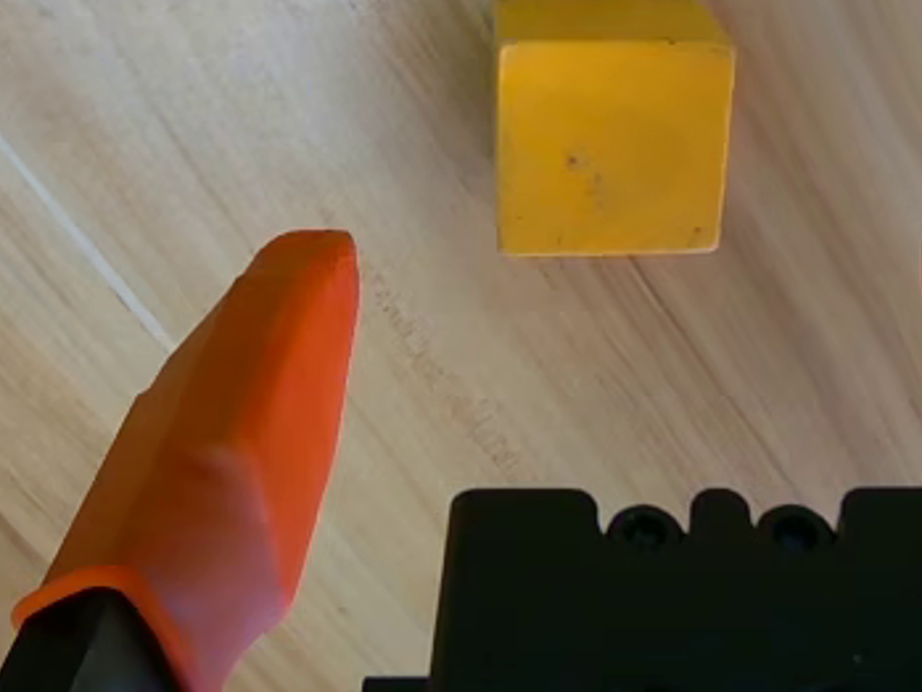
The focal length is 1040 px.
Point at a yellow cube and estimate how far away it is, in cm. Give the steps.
Location: (611, 80)
Edges: (497, 125), (727, 125)
Apparent size = 727 - 497 = 230 px
Actual size ≈ 3.9 cm
Depth = focal length · actual size / apparent size = 1040 · 3.9 / 230 = 17.6 cm
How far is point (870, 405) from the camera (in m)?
0.256
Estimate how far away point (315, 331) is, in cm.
12.1
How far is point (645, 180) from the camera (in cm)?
18.1
